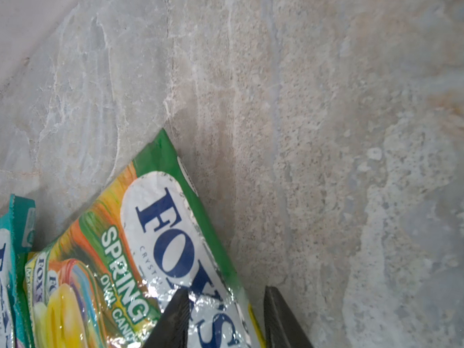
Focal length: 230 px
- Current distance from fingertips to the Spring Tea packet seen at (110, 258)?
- The gap is 62 millimetres.
